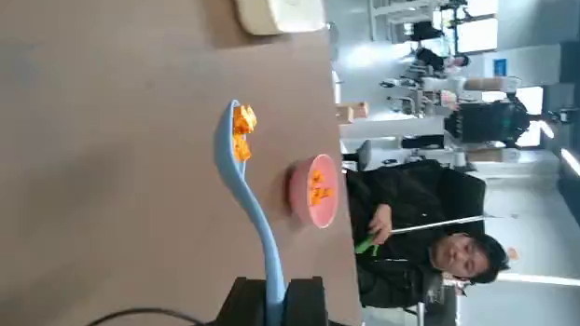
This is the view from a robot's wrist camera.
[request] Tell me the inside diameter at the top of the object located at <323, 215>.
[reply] Around 5 inches
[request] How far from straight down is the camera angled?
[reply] Around 64°
